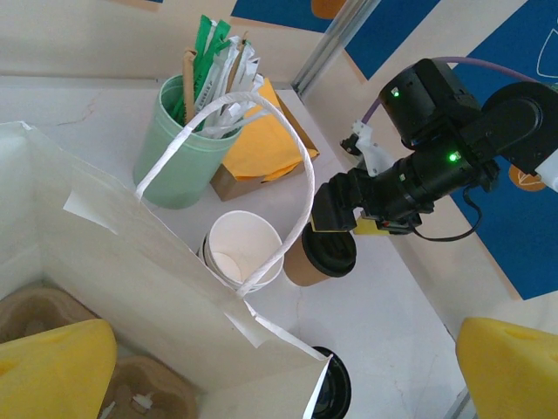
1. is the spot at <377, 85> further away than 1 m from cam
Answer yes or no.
no
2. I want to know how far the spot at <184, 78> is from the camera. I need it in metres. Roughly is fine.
As far as I can tell, the spot at <184, 78> is 0.39 m from the camera.
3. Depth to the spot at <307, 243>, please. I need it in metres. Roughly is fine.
In this image, the depth of the spot at <307, 243> is roughly 0.46 m.
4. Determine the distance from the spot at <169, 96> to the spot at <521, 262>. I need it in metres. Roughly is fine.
Taking depth into account, the spot at <169, 96> and the spot at <521, 262> are 0.64 m apart.
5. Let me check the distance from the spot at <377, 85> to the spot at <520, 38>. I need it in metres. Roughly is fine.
In the real scene, the spot at <377, 85> and the spot at <520, 38> are separated by 0.26 m, point to point.
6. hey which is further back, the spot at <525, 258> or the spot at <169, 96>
In terms of distance to the camera, between the spot at <525, 258> and the spot at <169, 96> the larger belongs to the spot at <525, 258>.
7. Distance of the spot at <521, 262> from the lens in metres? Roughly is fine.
Looking through the camera, the spot at <521, 262> is about 0.60 m away.
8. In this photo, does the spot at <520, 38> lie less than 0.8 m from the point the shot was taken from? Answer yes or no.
yes
